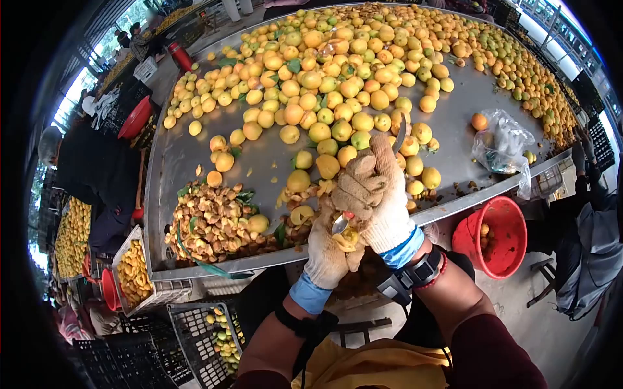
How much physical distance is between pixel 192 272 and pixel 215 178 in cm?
24.7

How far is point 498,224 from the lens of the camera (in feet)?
2.166

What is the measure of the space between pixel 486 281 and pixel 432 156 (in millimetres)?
748

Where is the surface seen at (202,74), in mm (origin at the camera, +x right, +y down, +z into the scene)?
(-603, -593, 668)

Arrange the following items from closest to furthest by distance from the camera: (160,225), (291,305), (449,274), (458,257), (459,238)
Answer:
(449,274) < (291,305) < (458,257) < (160,225) < (459,238)

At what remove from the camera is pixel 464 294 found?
21.7cm

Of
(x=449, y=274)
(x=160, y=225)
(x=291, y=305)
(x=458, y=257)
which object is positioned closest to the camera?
(x=449, y=274)

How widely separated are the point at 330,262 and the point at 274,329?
141 millimetres

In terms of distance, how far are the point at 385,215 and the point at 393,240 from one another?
0.037 m

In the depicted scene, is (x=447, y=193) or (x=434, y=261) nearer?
(x=434, y=261)

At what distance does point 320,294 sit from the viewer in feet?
0.896

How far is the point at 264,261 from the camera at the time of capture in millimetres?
356

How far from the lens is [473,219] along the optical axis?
632mm

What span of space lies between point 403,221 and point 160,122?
880 mm

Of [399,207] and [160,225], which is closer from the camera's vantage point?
[399,207]

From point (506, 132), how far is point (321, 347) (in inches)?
28.60

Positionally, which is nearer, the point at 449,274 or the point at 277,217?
the point at 449,274

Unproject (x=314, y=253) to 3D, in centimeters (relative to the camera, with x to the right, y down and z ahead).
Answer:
(-2.1, 7.8, 27.6)

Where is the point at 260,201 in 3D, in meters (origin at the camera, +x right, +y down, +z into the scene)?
(-0.162, 0.007, 0.454)

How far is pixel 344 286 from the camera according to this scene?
2.013 feet

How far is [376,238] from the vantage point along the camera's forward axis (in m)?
0.250

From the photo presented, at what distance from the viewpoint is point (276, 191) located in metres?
0.457

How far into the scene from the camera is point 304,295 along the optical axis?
0.267 metres
